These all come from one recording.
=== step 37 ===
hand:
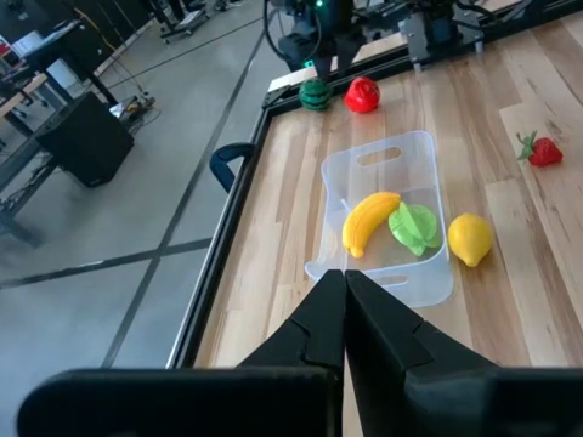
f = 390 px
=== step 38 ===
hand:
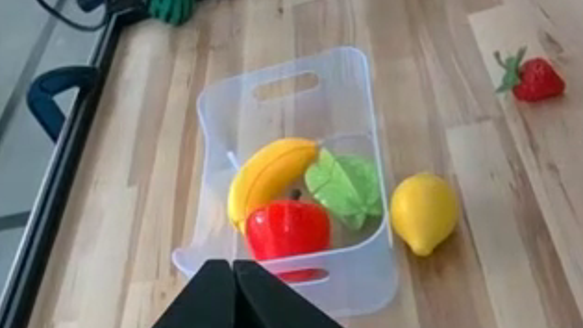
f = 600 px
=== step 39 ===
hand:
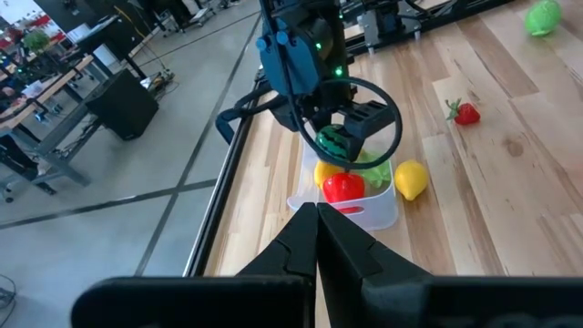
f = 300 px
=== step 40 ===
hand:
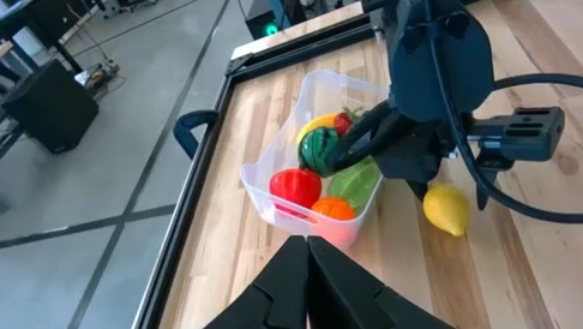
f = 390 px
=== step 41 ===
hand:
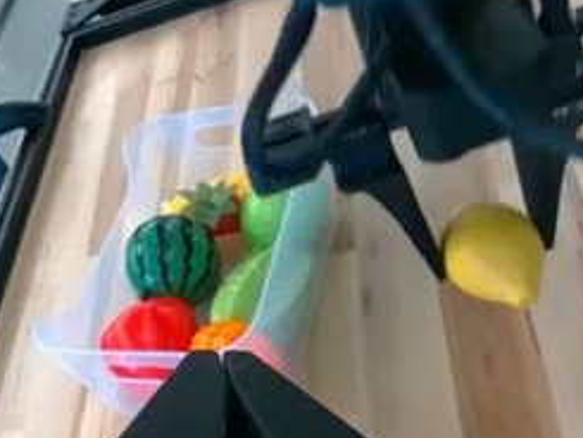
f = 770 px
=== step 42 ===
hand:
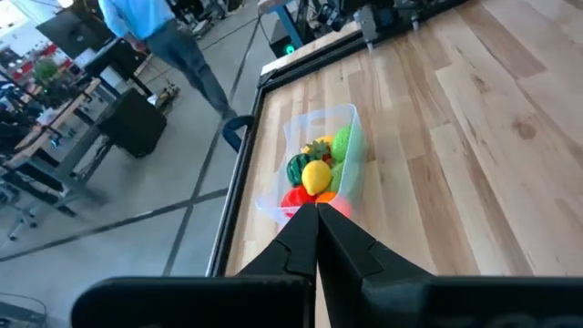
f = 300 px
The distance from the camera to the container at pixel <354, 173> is 0.43 m.
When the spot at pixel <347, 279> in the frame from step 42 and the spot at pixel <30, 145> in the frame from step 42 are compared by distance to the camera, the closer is the spot at pixel <347, 279> in the frame from step 42.
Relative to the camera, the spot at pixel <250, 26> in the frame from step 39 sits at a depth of 3.87 m.
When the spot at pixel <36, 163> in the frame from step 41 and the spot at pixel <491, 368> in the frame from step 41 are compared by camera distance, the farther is the spot at pixel <36, 163> in the frame from step 41.
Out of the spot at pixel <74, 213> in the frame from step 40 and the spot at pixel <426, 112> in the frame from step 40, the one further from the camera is the spot at pixel <74, 213> in the frame from step 40.
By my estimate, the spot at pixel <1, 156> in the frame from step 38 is 2.40 m from the camera.
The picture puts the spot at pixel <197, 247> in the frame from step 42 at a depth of 1.68 m.
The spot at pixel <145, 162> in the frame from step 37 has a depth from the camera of 3.43 m.
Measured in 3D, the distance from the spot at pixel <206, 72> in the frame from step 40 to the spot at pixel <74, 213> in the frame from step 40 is 1.33 m.
